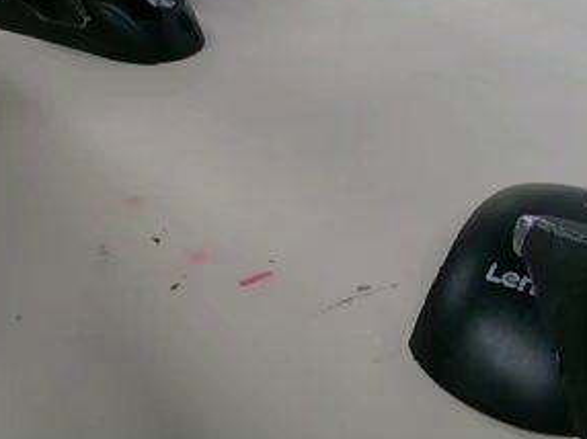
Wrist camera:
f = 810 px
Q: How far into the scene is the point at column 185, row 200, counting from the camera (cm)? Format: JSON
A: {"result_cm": 26.3}
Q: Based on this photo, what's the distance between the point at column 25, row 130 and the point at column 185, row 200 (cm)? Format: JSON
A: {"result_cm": 7.3}
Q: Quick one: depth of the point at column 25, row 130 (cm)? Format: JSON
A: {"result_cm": 28.8}
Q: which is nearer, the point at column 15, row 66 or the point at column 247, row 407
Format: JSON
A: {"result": "point at column 247, row 407"}
